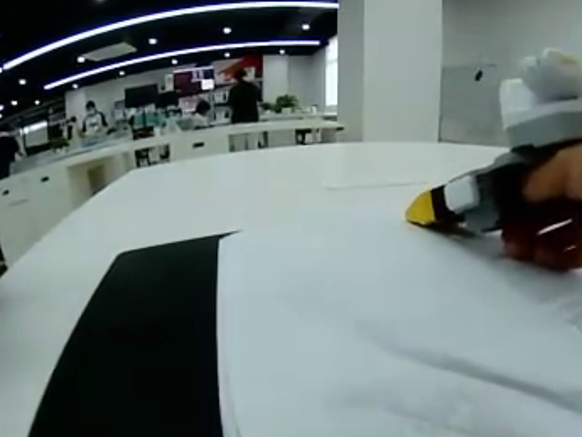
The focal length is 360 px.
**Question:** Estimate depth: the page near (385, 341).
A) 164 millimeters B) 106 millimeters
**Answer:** A

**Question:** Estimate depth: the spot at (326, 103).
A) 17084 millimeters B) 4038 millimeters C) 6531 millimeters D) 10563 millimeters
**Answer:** C

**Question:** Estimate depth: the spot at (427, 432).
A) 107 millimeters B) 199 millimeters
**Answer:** A

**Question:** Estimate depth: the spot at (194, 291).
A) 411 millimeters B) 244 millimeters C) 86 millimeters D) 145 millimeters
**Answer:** B

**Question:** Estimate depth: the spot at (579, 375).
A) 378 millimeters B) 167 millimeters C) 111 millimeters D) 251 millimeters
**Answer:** C

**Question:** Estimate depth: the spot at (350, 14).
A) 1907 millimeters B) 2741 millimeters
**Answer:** B

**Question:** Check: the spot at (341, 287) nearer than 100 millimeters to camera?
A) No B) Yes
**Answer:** A

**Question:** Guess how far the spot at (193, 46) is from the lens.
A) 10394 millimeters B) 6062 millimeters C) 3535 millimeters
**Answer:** B

